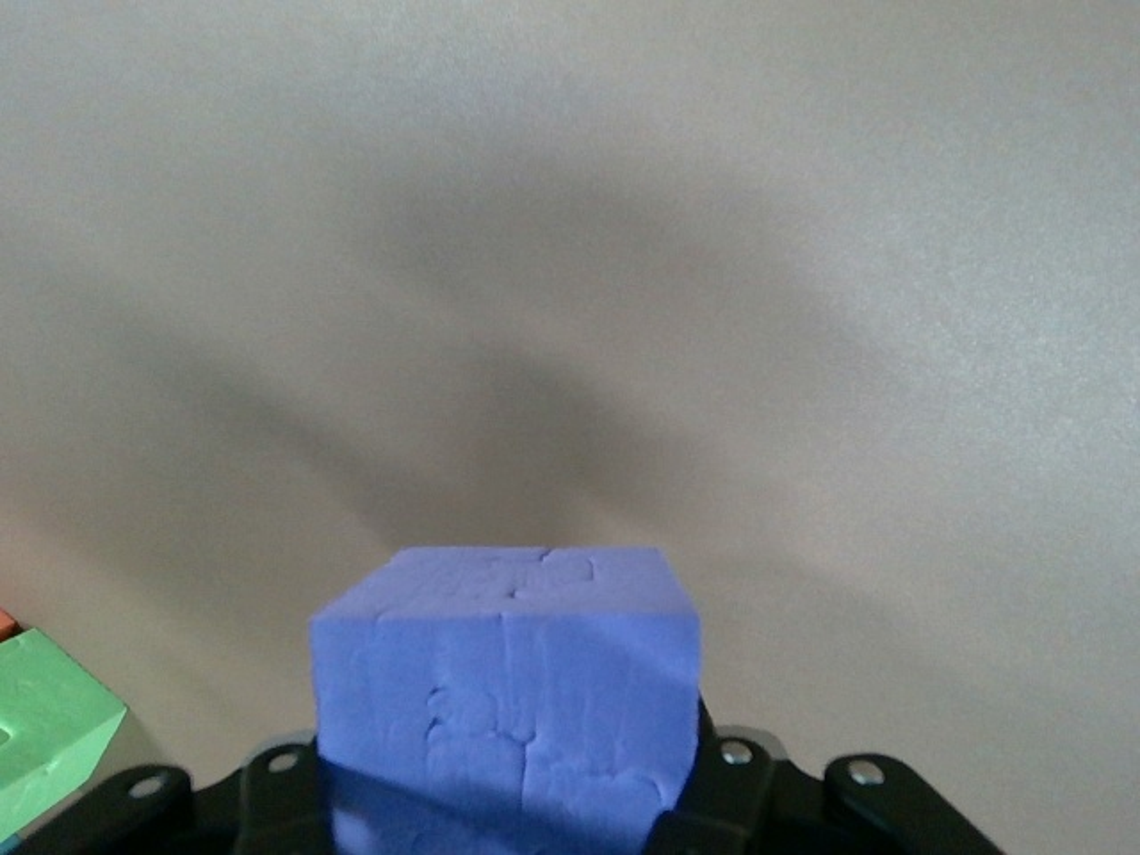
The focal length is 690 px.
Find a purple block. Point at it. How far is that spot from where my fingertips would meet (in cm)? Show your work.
Where the fingertips would meet: pixel (529, 681), depth: about 16.4 cm
Purple block: pixel (512, 686), depth: about 10.1 cm
Forward = object depth - fingertip depth = 10.1 - 16.4 = -6.3 cm
Right of the fingertips: about 0.2 cm
Down from the fingertips: about -2.2 cm
Distance = sqrt(forward^2 + right^2 + down^2) = sqrt((-6.3)^2 + 0.2^2 + (-2.2)^2) = 6.7 cm
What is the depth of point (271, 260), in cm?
24.9
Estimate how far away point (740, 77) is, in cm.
19.6
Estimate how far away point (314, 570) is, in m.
0.276
